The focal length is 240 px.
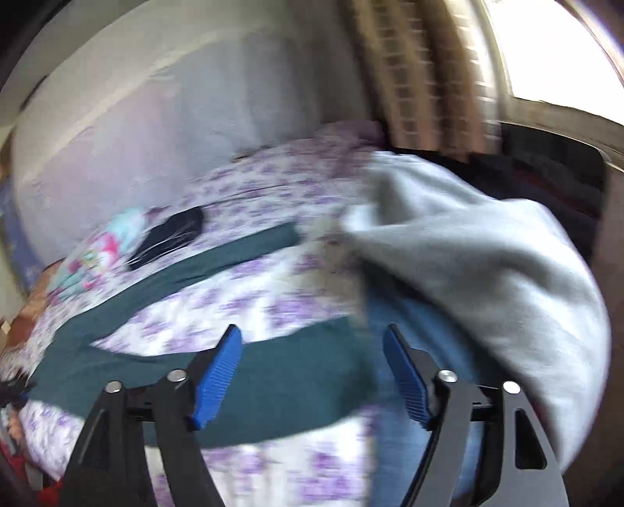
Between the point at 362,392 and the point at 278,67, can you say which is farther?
the point at 278,67

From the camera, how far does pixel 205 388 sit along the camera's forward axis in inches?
2.63

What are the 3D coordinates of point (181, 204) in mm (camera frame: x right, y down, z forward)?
(-494, -233, 786)

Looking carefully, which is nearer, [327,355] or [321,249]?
[327,355]

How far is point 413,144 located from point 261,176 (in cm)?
48.2

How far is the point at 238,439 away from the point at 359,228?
23.4 cm

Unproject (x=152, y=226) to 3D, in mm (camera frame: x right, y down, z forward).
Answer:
(-656, -164, 813)

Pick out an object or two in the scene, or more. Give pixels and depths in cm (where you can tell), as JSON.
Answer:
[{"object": "patterned curtain", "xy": [421, 66]}, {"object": "grey garment", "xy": [488, 265], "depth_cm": 14.8}]

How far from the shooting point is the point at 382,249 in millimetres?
215

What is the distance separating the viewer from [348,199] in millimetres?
518

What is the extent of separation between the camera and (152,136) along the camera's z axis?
0.693 meters

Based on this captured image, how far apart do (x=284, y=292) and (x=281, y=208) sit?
340 millimetres

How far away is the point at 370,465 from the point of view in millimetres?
118

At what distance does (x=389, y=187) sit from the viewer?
11.28 inches

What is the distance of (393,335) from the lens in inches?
3.98

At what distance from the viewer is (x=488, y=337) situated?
5.33 inches

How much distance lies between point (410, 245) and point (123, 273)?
73.4cm
